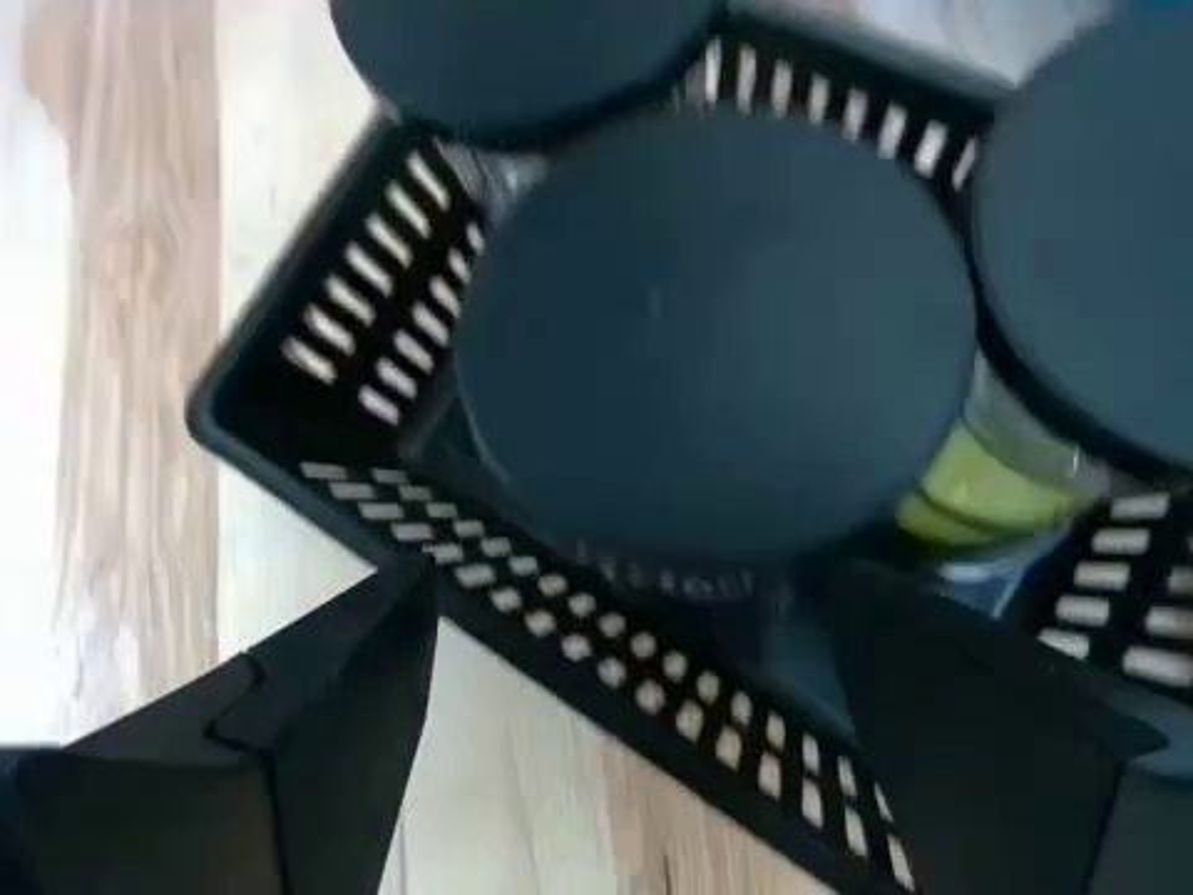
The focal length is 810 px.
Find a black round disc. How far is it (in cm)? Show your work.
Location: (719, 331)
Opposite edges: (458, 338), (973, 338)
Span in the image = 973 − 458 = 515 px
Actual span ≈ 4.5 cm
Distance from the camera = focal length × actual span / span in the image = 810 × 4.5 / 515 = 7.1 cm
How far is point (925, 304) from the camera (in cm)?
6.8
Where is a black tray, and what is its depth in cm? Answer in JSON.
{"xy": [321, 408], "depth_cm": 15.4}
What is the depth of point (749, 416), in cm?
6.9
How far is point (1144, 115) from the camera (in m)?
0.067
